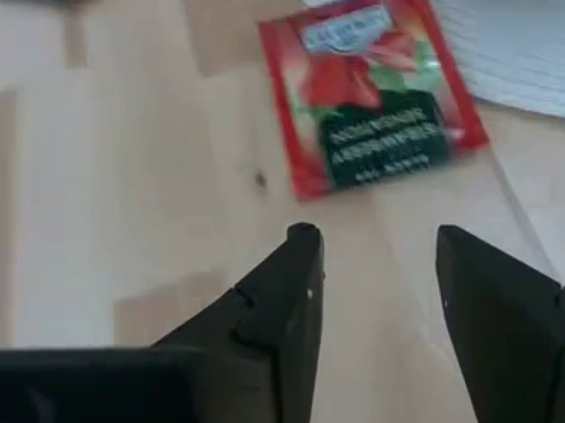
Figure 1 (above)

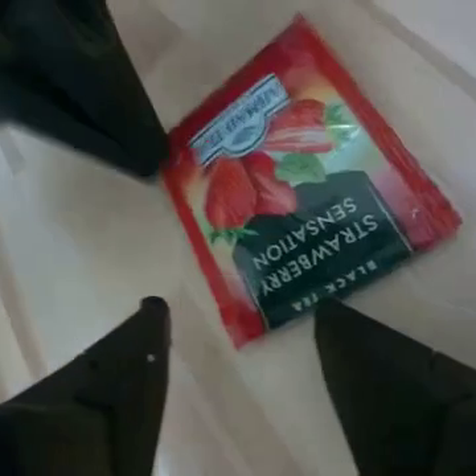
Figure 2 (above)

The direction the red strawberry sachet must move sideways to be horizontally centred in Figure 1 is left.
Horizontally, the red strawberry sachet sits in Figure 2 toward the right.
